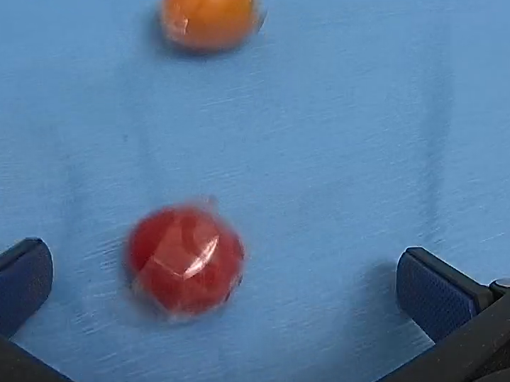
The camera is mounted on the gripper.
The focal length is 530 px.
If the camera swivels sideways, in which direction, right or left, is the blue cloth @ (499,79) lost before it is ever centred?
Left
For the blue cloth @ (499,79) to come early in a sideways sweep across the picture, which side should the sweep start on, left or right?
Right
